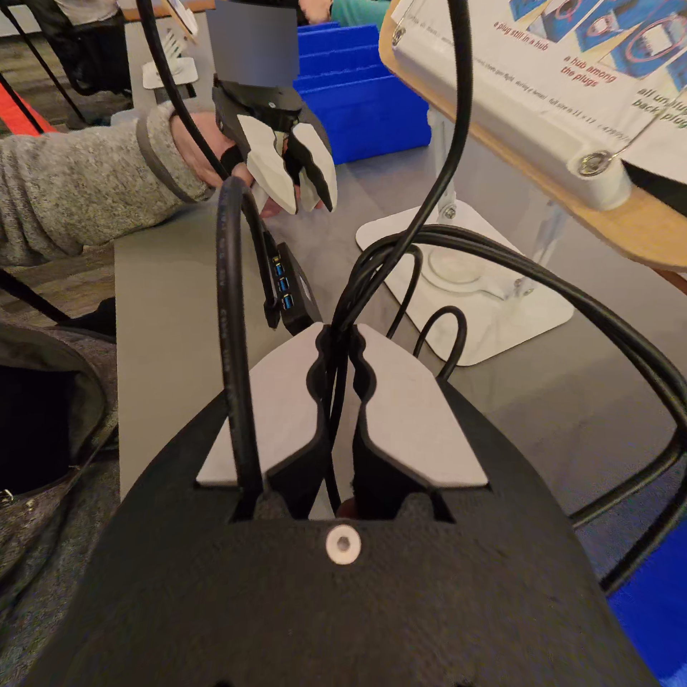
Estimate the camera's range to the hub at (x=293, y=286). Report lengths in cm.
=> Close to 17.6 cm.
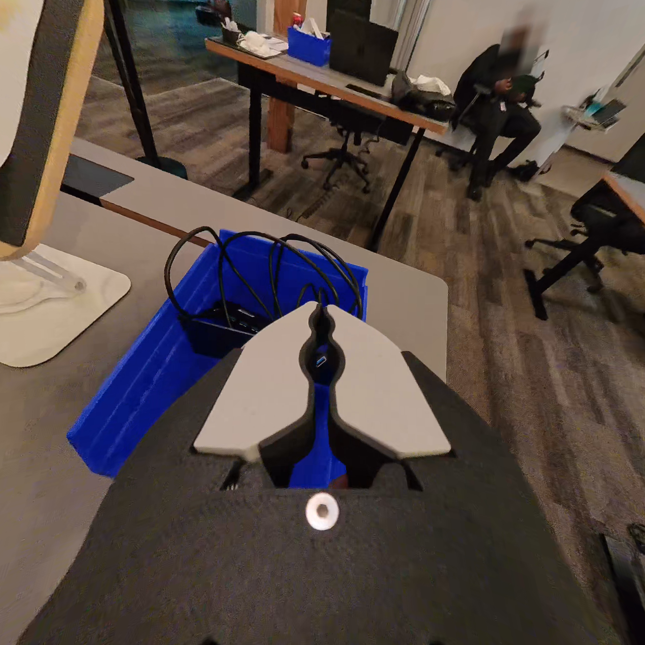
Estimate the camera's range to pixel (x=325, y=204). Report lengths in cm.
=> Close to 221.4 cm.
